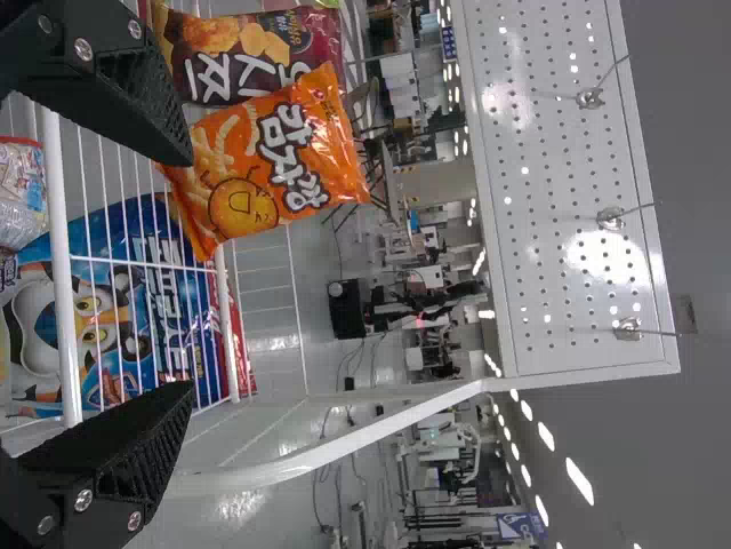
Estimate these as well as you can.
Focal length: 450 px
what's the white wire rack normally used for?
it's used for storing or displaying things like packaged snacks.
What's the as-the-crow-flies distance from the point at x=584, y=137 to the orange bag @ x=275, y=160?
35.6 centimetres
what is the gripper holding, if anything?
nothing, it's not holding anything
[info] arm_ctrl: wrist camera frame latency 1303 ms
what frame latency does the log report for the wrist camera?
the log reports a latency of 1303 ms.
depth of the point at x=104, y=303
51.6 centimetres
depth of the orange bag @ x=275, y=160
50.4 centimetres
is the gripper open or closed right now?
it's open, with its two black fingers spread well apart.
